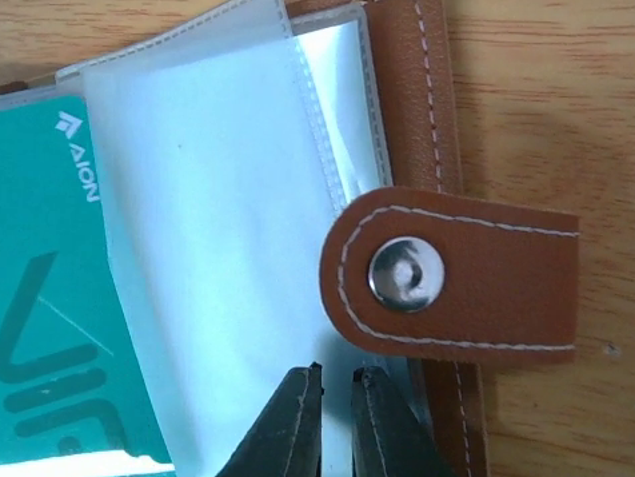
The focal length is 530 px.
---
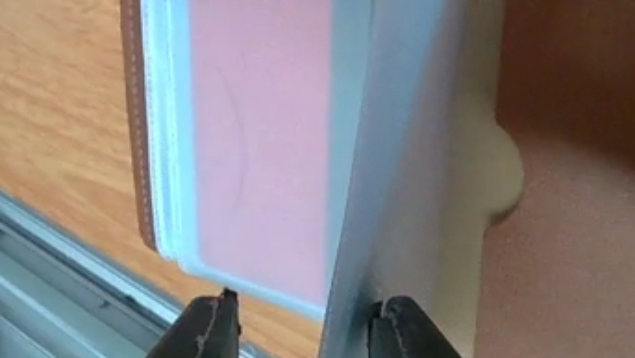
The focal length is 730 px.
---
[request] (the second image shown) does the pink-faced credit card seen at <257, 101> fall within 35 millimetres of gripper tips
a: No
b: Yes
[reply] a
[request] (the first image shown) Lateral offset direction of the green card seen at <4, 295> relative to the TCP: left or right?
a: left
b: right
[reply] a
